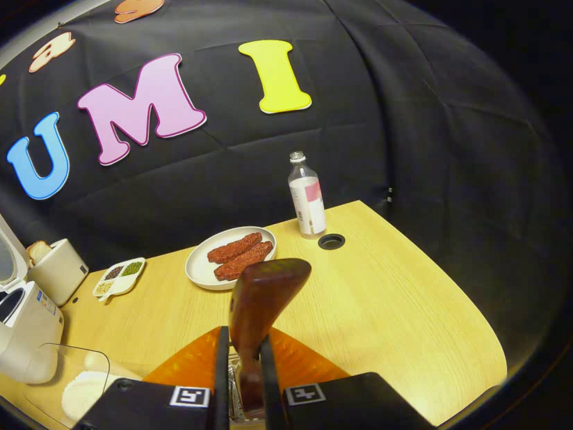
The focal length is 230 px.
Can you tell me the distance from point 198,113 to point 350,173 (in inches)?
19.67

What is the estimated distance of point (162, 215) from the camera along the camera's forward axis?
59.7 centimetres

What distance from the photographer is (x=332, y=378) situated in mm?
71

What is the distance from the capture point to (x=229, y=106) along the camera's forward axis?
52.3 centimetres

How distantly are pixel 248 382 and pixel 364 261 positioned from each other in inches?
11.93

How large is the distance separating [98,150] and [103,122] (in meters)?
0.10

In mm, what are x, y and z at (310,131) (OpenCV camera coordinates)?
(80, -276, 607)

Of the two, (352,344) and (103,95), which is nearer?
(352,344)

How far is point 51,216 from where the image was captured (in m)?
0.45

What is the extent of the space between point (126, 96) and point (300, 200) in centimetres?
58.2

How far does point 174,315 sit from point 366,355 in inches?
12.62

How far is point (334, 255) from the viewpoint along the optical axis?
388mm

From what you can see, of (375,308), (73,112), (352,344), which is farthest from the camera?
(73,112)

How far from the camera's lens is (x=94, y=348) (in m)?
0.22

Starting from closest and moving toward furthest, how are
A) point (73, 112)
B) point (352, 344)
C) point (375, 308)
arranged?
point (352, 344) < point (375, 308) < point (73, 112)

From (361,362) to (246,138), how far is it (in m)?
0.61

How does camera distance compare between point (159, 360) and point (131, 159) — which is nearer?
point (159, 360)

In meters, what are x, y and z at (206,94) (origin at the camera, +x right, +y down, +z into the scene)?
(-0.193, -0.380, 0.491)

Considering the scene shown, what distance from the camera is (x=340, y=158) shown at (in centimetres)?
66.4

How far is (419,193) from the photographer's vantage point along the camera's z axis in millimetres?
641

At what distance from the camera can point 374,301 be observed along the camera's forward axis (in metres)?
0.27

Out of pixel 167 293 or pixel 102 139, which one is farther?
pixel 102 139

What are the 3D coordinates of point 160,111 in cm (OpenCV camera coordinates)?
(-32.2, -33.4, 47.4)
